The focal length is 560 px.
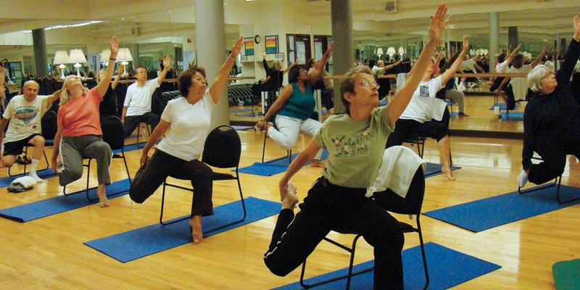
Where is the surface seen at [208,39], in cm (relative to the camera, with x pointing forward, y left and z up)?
(848, 123, 159)

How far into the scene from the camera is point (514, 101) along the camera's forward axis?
8766 millimetres

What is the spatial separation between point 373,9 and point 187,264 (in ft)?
26.0

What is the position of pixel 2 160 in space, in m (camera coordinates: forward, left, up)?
(6.30, 3.21, -0.17)

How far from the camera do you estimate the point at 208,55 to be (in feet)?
28.0

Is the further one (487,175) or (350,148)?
(487,175)

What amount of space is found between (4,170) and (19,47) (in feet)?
13.7

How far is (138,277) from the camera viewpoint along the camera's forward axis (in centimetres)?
337

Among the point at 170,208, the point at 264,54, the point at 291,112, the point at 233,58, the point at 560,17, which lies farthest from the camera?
the point at 264,54

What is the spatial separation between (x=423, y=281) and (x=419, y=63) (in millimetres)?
1231

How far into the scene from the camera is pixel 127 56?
10992 millimetres

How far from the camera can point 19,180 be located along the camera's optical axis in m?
5.96

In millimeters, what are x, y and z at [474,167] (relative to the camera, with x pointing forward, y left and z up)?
(6148, -2013, -241)

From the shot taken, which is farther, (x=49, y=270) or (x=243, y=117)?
(x=243, y=117)

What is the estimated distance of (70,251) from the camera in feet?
12.8

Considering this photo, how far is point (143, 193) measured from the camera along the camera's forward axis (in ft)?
13.9

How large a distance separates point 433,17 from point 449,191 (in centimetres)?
293

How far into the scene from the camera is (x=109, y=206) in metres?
5.16

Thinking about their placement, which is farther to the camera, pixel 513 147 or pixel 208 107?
pixel 513 147

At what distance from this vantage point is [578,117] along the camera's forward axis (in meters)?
4.91

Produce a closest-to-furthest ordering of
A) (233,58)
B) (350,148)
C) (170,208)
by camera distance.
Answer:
(350,148) < (233,58) < (170,208)

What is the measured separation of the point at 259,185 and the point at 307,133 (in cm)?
100

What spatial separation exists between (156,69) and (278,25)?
2.61 meters
